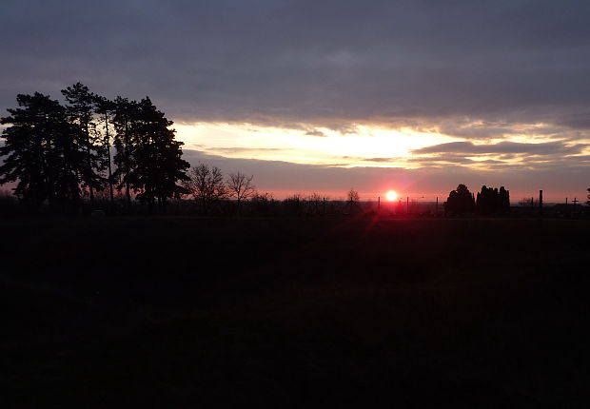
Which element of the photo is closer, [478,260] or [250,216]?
[478,260]

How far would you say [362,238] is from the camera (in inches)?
1098

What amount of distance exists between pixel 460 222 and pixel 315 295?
55.1ft

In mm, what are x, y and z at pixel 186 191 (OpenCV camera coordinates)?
(-11632, -1371, 43906)

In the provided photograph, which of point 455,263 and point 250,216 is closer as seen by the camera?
point 455,263

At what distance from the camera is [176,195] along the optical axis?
43.2m

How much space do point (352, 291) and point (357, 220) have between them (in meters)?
15.1

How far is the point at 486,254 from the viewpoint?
950 inches

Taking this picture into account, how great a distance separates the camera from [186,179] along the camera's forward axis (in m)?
44.2

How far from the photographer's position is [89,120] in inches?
1857

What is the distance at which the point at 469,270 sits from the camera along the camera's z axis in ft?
68.7

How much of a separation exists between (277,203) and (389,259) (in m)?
25.7

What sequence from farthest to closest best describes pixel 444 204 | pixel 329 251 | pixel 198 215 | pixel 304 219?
pixel 444 204 → pixel 198 215 → pixel 304 219 → pixel 329 251

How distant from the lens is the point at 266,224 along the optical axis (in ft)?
98.9

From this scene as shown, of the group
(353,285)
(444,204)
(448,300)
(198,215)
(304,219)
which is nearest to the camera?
(448,300)

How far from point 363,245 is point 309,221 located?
20.3 ft

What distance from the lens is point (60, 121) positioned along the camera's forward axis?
4447 cm

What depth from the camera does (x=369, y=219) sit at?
107ft

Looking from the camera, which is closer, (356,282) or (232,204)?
(356,282)

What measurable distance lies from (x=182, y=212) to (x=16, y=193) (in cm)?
1696

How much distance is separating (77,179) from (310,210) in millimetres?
25433

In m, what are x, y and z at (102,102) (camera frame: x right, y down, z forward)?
(-21.98, -11.67, 46.91)

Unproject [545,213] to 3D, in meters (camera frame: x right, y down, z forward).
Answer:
(26.37, 0.95, 43.25)
